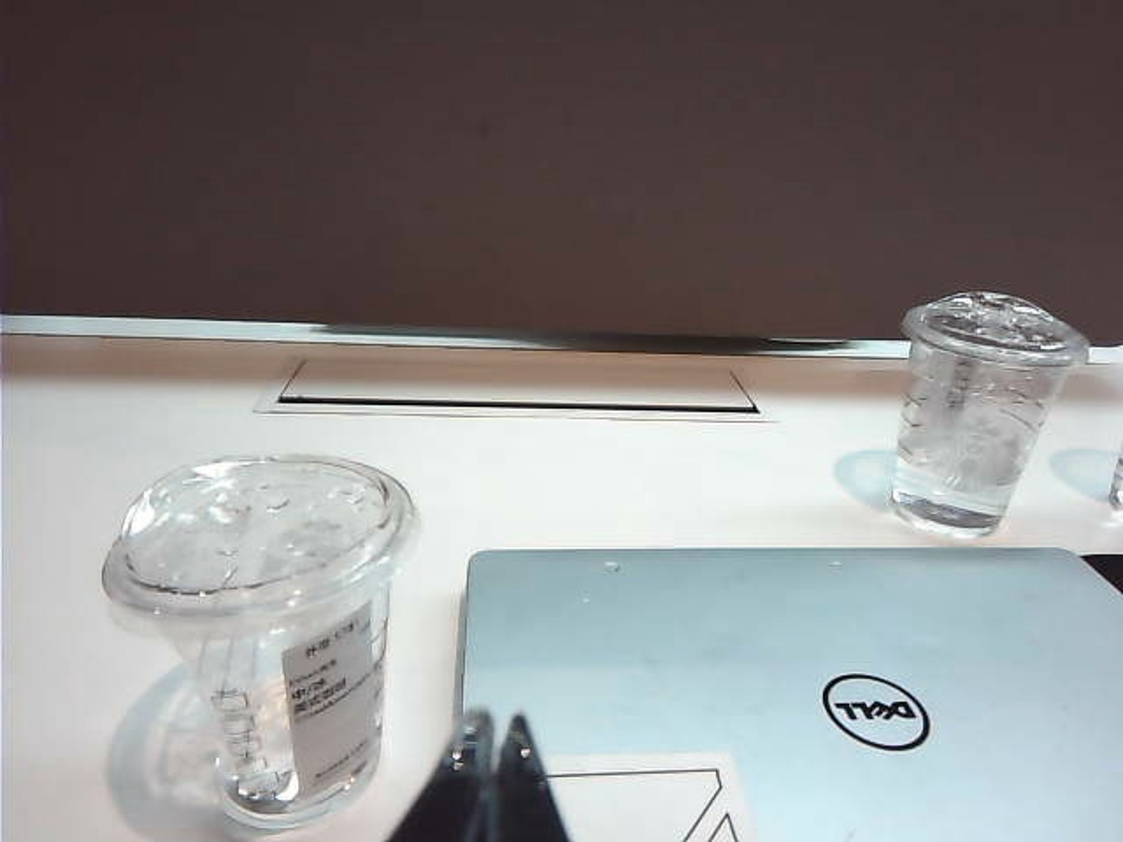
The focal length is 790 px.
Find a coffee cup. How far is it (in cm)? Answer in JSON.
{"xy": [265, 634], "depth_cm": 22.5}
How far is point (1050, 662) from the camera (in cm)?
34.9
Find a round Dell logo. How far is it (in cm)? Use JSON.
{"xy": [876, 713], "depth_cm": 31.5}
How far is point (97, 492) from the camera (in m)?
0.47
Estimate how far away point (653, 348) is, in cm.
75.1
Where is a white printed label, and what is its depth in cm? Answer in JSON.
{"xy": [336, 686], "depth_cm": 25.5}
